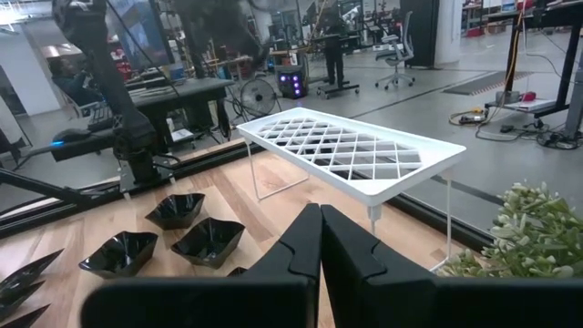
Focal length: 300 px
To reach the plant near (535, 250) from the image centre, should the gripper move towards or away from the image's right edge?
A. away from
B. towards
B
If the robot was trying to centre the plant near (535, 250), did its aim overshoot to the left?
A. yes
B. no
A
